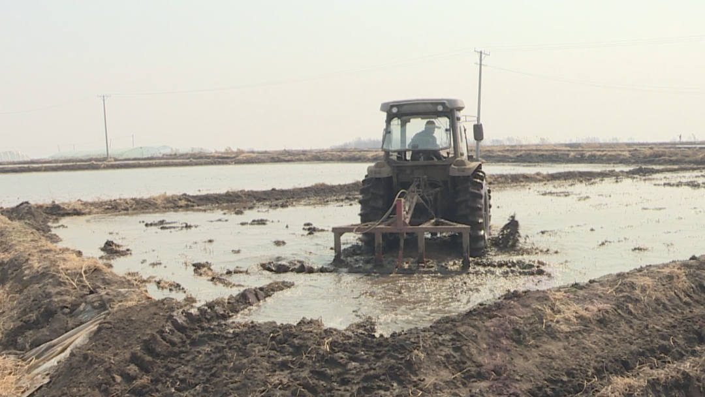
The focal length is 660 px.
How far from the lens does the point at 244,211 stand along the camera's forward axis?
2006 cm

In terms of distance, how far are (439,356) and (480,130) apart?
7.20m

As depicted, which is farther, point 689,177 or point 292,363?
point 689,177

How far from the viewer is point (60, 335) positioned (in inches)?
274

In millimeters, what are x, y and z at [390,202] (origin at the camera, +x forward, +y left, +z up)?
(12078, -701, -66)

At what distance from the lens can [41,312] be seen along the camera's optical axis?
295 inches

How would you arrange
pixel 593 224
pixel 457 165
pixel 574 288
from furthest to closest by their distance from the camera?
1. pixel 593 224
2. pixel 457 165
3. pixel 574 288

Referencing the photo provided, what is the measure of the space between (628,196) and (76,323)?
1883 centimetres

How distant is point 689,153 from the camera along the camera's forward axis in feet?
149

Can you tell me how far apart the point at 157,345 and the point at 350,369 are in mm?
1885

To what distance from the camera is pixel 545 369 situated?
5289 millimetres

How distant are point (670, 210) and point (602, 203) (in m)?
2.44

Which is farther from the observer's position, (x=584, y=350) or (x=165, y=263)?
(x=165, y=263)

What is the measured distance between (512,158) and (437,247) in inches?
1751

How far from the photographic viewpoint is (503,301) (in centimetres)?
715

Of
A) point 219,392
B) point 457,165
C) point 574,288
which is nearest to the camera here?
point 219,392

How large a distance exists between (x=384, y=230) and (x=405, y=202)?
1108 millimetres

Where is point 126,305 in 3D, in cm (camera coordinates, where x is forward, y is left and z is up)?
(723, 249, -117)

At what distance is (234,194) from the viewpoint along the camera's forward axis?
77.3 feet

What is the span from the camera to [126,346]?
19.7ft

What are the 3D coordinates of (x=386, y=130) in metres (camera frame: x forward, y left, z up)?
(12.07, -0.63, 1.24)

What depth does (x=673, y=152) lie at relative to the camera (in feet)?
155

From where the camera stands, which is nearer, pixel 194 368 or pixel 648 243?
pixel 194 368
